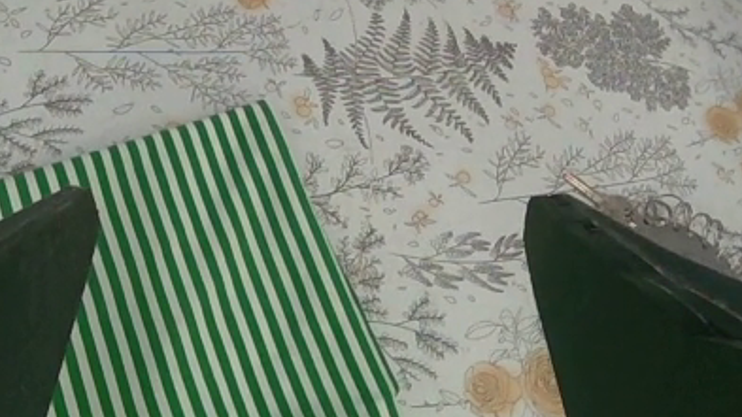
[request] Are my fingertips within 40 cm of the soft green striped cloth seen at (227, 372)?
[reply] Yes.
